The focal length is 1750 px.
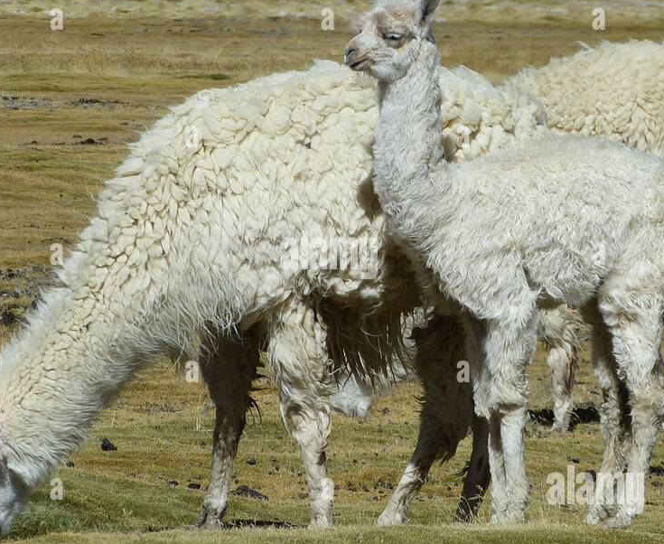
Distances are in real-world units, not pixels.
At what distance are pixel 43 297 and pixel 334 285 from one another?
1.93m

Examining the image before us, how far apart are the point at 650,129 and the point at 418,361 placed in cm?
665

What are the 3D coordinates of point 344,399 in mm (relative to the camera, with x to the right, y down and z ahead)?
(129, 1308, 17858)

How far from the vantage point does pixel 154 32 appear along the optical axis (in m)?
74.3

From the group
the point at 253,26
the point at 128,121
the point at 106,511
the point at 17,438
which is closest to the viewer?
the point at 17,438

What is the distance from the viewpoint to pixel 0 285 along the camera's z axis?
30443mm

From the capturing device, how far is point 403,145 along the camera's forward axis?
11522 mm

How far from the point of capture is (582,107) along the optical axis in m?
18.3

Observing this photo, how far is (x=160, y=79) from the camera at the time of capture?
6194 cm

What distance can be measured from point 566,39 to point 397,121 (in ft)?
212

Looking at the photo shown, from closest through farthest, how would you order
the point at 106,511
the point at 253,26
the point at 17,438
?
the point at 17,438, the point at 106,511, the point at 253,26

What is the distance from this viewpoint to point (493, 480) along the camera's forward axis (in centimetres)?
1219

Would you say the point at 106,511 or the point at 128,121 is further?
the point at 128,121

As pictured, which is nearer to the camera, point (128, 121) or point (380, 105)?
point (380, 105)

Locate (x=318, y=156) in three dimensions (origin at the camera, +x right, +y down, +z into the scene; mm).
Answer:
(-91, -772, 11723)

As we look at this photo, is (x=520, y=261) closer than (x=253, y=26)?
Yes

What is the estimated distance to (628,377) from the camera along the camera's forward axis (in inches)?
491

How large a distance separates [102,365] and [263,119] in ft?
6.50

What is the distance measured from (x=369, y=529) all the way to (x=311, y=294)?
5.43 feet

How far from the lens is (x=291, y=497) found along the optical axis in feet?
54.8

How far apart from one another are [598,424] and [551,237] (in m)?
8.85

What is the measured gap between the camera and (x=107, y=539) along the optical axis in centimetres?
1156

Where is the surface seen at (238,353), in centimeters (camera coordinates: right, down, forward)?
(-65, 57, 1215)
